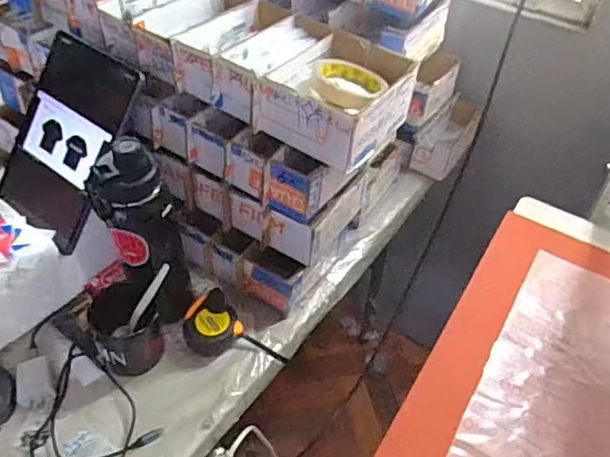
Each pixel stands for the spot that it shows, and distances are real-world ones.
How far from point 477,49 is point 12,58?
2.624 ft

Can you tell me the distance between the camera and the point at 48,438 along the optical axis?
2.150ft

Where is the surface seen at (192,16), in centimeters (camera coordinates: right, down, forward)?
(-15.1, -28.6, 75.2)

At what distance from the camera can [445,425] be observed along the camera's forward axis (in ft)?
1.79

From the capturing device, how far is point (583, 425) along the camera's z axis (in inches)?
21.74

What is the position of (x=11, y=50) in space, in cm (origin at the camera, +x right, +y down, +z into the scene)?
(-45.2, -27.5, 86.8)

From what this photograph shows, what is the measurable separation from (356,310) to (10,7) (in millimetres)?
1174

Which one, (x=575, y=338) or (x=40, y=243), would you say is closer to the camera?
(x=575, y=338)

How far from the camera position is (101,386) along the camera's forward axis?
70.9cm

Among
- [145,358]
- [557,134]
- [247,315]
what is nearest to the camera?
[145,358]

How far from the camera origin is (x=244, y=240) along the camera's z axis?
2.660 feet

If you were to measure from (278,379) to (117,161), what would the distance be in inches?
39.48

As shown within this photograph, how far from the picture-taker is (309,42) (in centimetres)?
71.3

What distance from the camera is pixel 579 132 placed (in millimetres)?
993

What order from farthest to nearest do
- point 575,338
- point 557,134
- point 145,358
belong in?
point 557,134 → point 145,358 → point 575,338

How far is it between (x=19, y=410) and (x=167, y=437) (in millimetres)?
183

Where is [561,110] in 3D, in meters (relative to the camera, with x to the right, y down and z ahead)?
(0.467, -0.216, 0.996)

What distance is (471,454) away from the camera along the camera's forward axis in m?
0.52

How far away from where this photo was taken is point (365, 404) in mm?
1541

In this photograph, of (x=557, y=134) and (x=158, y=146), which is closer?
(x=158, y=146)

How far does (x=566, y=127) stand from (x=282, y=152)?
605mm

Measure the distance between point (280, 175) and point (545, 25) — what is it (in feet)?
1.94

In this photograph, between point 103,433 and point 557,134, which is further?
point 557,134
